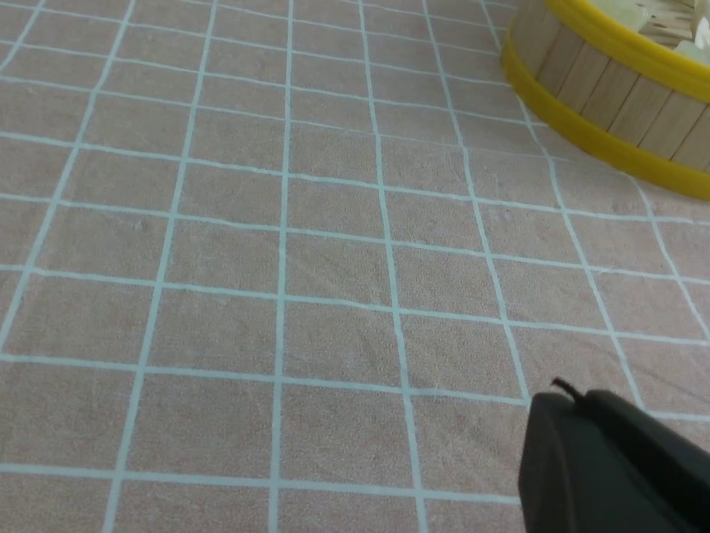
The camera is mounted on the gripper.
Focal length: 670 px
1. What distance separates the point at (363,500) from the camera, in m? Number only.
0.213
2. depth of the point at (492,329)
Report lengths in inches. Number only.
11.0
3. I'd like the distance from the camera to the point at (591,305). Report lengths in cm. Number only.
30.3
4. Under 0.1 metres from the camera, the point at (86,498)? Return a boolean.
False
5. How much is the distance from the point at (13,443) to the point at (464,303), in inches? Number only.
7.0
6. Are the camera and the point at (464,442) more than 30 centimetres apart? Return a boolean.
False
